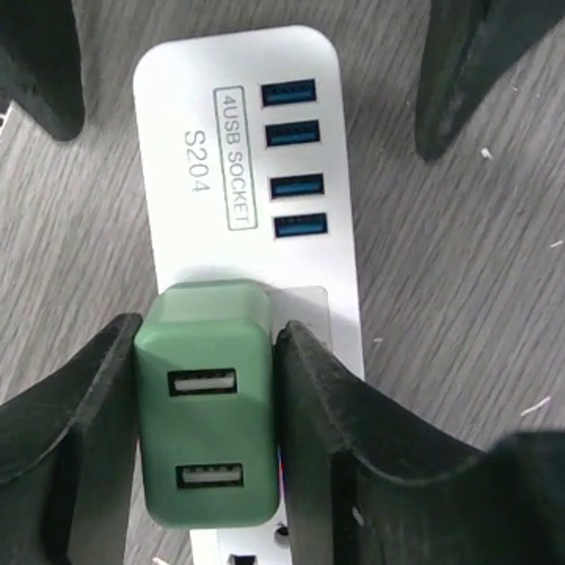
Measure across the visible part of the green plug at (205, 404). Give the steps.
True size ≈ 2.4 cm
Edges: (139, 408), (272, 402)
Size in the image = √((272 - 139)² + (408 - 402)²) = 133 px
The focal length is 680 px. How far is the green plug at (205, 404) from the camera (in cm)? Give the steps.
Depth = focal length · true size / size in the image = 680 · 2.4 / 133 = 12.3 cm
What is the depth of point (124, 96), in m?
0.189
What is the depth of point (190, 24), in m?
0.185
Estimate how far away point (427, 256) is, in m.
0.193
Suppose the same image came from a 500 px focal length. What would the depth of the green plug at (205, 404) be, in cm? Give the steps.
Depth = focal length · true size / size in the image = 500 · 2.4 / 133 = 9.0 cm
